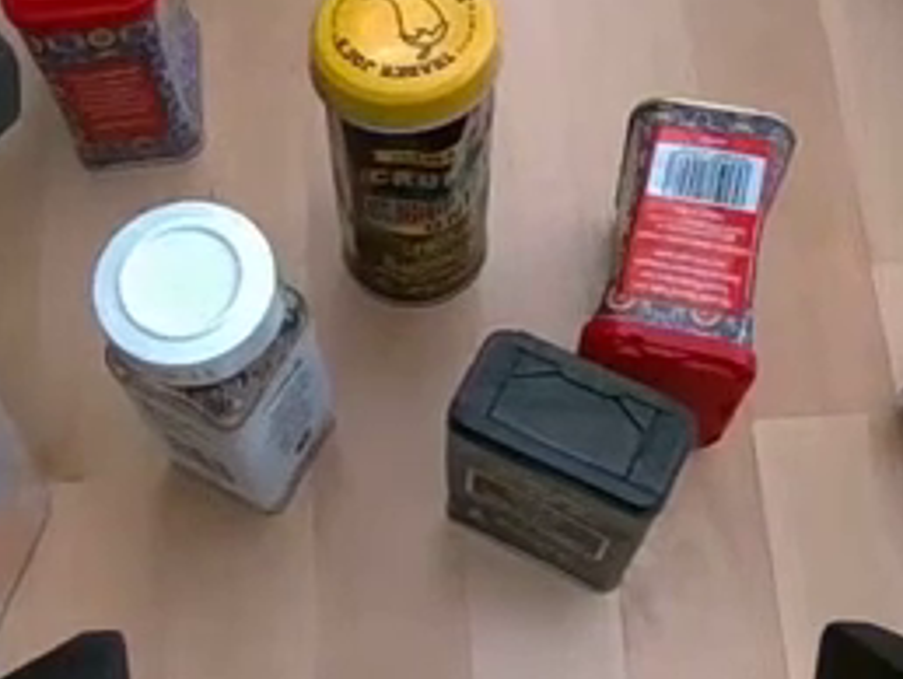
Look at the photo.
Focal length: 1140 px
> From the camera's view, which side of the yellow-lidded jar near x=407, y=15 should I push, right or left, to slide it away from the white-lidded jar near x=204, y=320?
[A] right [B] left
B
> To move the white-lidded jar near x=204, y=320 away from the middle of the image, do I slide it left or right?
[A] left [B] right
A
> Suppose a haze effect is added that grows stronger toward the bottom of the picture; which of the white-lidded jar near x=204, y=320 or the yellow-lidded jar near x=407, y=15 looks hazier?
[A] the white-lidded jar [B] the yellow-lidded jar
A
